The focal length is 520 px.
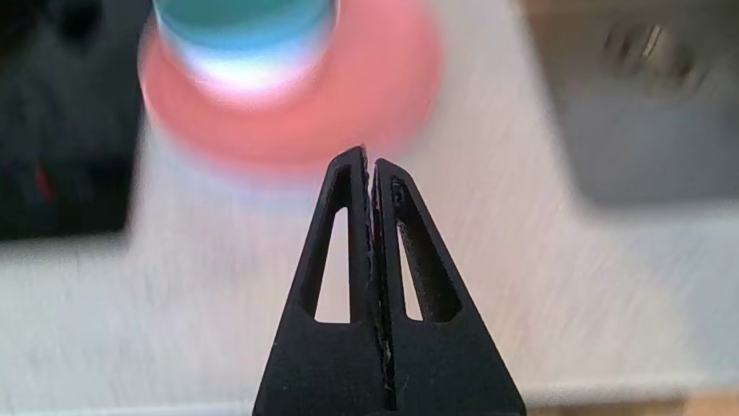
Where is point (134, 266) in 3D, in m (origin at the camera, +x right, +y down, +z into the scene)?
(-0.152, 0.038, 0.321)

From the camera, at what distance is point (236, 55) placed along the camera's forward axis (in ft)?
1.041

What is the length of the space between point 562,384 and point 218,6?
1.030 feet

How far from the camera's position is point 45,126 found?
0.360m

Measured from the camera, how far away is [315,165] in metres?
0.335

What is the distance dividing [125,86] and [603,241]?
1.154ft

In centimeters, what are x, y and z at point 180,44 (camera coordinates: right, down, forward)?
(-12.0, -10.4, 31.5)

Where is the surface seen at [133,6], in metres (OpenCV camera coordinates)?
(-0.199, -0.170, 0.410)

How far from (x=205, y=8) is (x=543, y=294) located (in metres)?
0.281

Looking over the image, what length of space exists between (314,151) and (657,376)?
23.8 cm

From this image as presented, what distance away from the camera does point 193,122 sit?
344 mm

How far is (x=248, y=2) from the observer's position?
0.339 m

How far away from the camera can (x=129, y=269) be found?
12.60 inches

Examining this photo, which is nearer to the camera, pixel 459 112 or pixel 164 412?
pixel 164 412

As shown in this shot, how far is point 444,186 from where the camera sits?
34.9 centimetres

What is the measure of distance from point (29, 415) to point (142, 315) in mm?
82

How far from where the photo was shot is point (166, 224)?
13.12 inches

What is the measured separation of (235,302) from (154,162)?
12.0 centimetres

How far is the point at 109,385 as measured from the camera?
0.953 feet

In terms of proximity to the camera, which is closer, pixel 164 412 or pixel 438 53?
pixel 164 412
